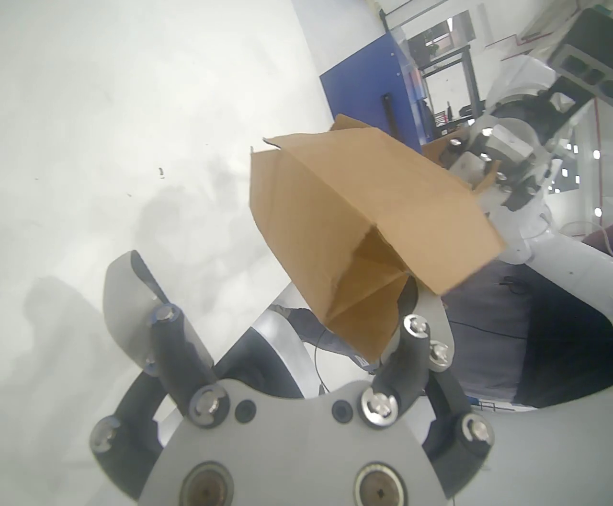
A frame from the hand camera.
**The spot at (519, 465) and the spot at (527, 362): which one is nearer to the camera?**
the spot at (519, 465)

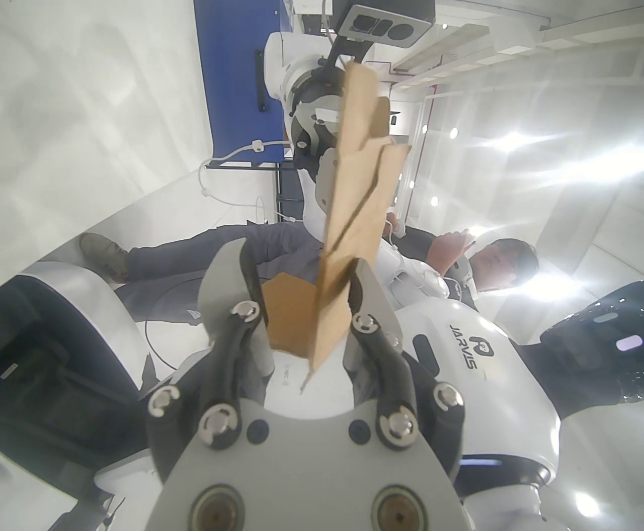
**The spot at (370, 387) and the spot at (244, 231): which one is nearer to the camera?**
the spot at (370, 387)

